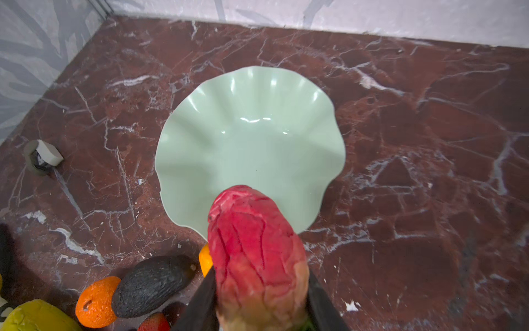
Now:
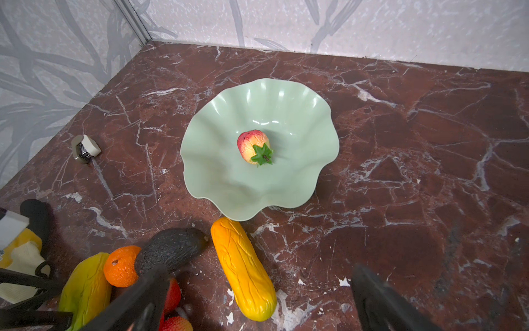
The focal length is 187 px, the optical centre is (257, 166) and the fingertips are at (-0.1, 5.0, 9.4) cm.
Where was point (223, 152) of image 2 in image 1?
[208, 157]
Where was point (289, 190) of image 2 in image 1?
[290, 204]
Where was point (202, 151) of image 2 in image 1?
[181, 160]
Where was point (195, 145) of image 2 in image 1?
[172, 154]
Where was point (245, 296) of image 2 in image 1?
out of view
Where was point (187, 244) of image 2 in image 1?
[170, 279]
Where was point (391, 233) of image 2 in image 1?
[401, 247]
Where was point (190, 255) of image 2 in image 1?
[174, 290]
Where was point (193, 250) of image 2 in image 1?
[178, 285]
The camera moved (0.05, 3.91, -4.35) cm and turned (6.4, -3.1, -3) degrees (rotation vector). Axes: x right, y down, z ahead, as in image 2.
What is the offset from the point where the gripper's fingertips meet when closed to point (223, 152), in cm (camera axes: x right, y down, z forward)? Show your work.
Match in image 1: (208, 157)
Lens distortion: small
Corrected for the turn = (208, 157) rotated by (-6.4, 3.1, 3) degrees = (219, 176)
Parallax in y = 176 − 152 = 24 px
Pixels from centre = 176 − 166 = 10 px
Depth = (focal length × move down − pixels from centre × move ahead) / parallax = (187 × 3.91 − 10 × (-4.35)) / 24 = (731.17 − (-43.5)) / 24 = 774.67 / 24 = 32.3 cm
Right of the camera ≈ -5.9 cm
Down from the camera ≈ -2.2 cm
Offset = (right, down, depth) − fingertips = (-5.9, -2.2, 32.3) − (-0.1, 5.0, 9.4) = (-5.8, -7.2, 22.9) cm
Would closing now pinch that exact spot? no
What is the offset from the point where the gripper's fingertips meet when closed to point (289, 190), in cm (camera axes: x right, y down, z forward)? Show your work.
Match in image 1: (290, 204)
Lens distortion: small
Corrected for the turn = (290, 204) rotated by (-6.4, 3.1, 3) degrees = (299, 229)
Parallax in y = 229 − 190 = 39 px
Pixels from centre = 229 − 166 = 63 px
Depth = (focal length × move down − pixels from centre × move ahead) / parallax = (187 × 3.91 − 63 × (-4.35)) / 39 = (731.17 − (-274.05)) / 39 = 1005.22 / 39 = 25.8 cm
Right of the camera ≈ 4.4 cm
Down from the camera ≈ 3.1 cm
Offset = (right, down, depth) − fingertips = (4.4, 3.1, 25.8) − (-0.1, 5.0, 9.4) = (4.5, -1.9, 16.4) cm
Would closing now pinch that exact spot? no
